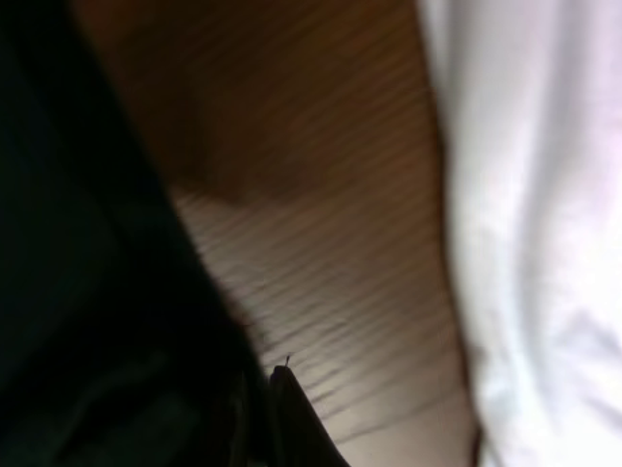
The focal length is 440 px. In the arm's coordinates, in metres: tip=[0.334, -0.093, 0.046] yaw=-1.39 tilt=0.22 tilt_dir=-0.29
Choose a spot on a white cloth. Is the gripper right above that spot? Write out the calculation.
White cloth: at (565, 75)
Going straight down, the gripper lands at: (243, 306)
Error right in the picture ~ 0.093 m
Error up in the picture ~ 0.075 m
Picture right, in the arm's axes = (cos(yaw), sin(yaw)) = (cos(-1.39), sin(-1.39)) = (0.180, -0.984)
Picture up, in the arm's axes = (-sin(yaw), cos(yaw)) = (0.984, 0.180)
Move = error right * picture right + error up * picture up = 0.093 * (0.180, -0.984) + 0.075 * (0.984, 0.180) = (0.091, -0.078) m
Target = tip + move = (0.334, -0.093) + (0.091, -0.078) = (0.425, -0.171) m
Distance to move = sqrt(0.091**2 + (-0.078)**2) = 0.120 m
Lined up (within 0.02 m)? 0.120 >= 0.02, so no
